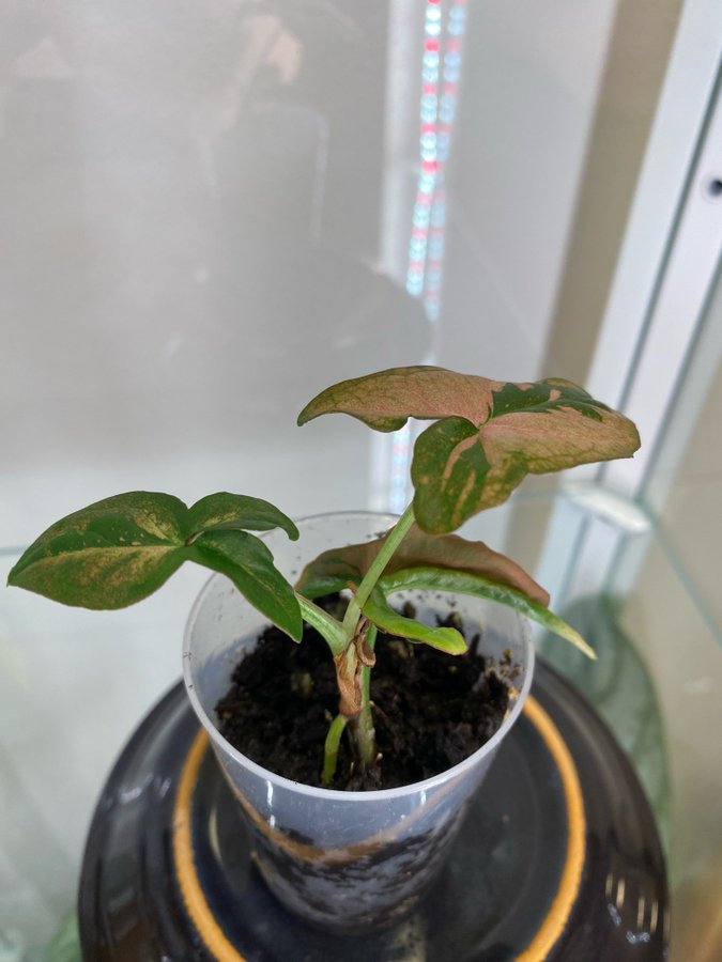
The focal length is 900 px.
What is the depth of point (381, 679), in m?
0.224
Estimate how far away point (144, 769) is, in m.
0.266
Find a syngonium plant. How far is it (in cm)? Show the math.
Location: (372, 572)
Opposite edges: (9, 580), (638, 444)
Size in the image = √((638 - 9)² + (580 - 444)²) = 644 px
Actual size ≈ 12.2 cm
Depth = focal length × actual size / size in the image = 900 × 12.2 / 644 = 17.0 cm
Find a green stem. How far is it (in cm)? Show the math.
Location: (365, 713)
Opposite edges: (364, 767), (369, 625)
Size in the image = √((369 - 364)² + (767 - 625)²) = 142 px
Actual size ≈ 3.2 cm
Depth = focal length × actual size / size in the image = 900 × 3.2 / 142 = 20.3 cm
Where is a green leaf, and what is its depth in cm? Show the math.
Location: (481, 434)
Opposite edges: (298, 418), (639, 444)
Size in the image = √((639 - 298)² + (444 - 418)²) = 342 px
Actual size ≈ 6.3 cm
Depth = focal length × actual size / size in the image = 900 × 6.3 / 342 = 16.6 cm
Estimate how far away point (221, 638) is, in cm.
23.2
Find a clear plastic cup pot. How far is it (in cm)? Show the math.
Location: (327, 823)
Opposite edges: (298, 525), (375, 922)
Size in the image = √((375 - 298)² + (922 - 525)²) = 404 px
Actual size ≈ 9.4 cm
Depth = focal length × actual size / size in the image = 900 × 9.4 / 404 = 20.9 cm
